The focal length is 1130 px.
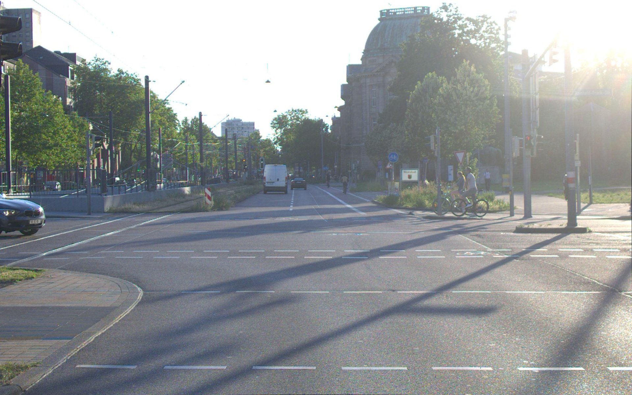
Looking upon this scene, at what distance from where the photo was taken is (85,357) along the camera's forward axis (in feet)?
31.1

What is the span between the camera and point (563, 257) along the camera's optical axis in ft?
68.7

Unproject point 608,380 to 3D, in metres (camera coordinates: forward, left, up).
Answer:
(8.57, -2.24, -1.41)

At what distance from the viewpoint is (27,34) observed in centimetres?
1171

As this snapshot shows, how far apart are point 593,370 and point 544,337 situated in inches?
72.5

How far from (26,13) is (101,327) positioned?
10.7 feet

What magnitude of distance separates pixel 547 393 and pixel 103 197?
134ft

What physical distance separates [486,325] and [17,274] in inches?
336

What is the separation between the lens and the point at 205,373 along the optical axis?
8.77 meters

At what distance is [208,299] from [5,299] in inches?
98.2

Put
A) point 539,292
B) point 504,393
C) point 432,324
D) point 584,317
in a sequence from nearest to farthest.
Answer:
point 504,393
point 432,324
point 584,317
point 539,292

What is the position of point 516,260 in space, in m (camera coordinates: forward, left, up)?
(20.39, -3.67, -1.20)

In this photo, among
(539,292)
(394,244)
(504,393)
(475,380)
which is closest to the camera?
(504,393)

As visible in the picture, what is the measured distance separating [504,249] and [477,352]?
1367cm

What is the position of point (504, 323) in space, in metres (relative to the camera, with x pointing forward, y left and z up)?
(11.87, -2.01, -1.36)

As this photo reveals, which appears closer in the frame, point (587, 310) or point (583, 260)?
point (587, 310)

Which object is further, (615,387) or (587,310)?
(587,310)

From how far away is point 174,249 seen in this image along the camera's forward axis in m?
23.6

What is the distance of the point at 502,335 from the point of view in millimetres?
11075

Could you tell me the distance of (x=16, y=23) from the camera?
37.7 ft

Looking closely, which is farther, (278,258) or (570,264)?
(278,258)

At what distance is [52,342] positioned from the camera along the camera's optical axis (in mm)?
10330

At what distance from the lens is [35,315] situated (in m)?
12.4
